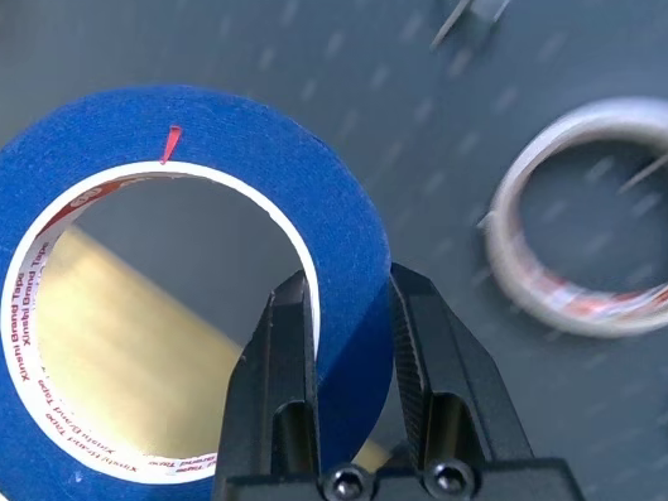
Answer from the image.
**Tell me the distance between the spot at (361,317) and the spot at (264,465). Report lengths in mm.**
About 53 mm.

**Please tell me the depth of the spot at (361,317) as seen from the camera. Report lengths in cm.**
About 12.0 cm.

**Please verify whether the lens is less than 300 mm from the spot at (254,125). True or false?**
True.

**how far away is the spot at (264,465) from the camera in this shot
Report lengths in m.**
About 0.073 m.

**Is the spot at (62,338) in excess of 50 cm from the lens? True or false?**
False.

